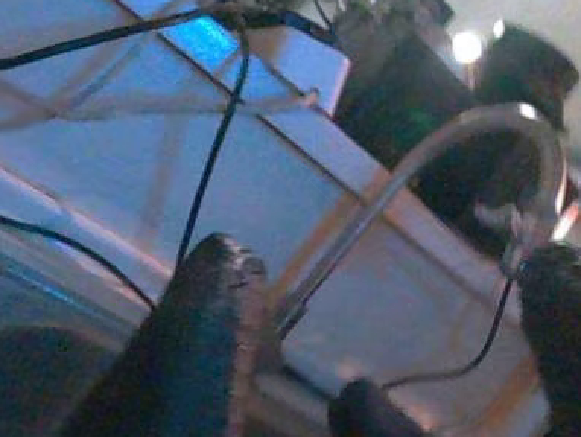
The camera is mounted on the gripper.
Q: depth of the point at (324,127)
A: Approx. 0.546 m
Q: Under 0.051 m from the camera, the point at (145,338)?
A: No
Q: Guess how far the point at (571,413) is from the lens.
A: Approx. 0.077 m
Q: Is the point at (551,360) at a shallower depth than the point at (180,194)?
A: Yes
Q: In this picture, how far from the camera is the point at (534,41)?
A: Approx. 0.723 m
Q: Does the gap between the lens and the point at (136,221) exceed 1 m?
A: No
